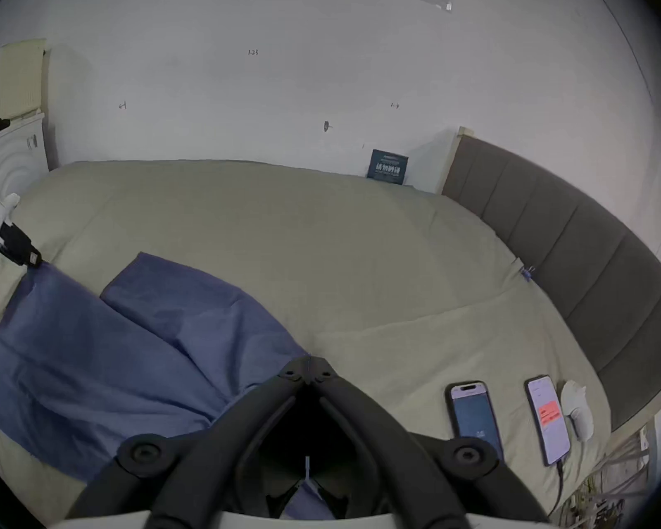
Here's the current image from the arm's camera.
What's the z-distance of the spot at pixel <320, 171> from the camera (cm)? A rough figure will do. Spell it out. ninety-one centimetres
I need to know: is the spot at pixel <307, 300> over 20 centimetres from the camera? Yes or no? yes
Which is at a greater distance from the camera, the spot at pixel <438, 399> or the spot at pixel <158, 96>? the spot at pixel <158, 96>
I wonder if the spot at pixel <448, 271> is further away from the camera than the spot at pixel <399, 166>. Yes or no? no
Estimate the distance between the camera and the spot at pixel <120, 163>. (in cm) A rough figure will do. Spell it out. seventy-two centimetres
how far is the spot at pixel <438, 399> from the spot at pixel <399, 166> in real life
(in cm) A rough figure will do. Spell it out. ninety-nine centimetres
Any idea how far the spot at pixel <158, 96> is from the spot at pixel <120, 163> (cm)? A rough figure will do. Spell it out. thirty-six centimetres
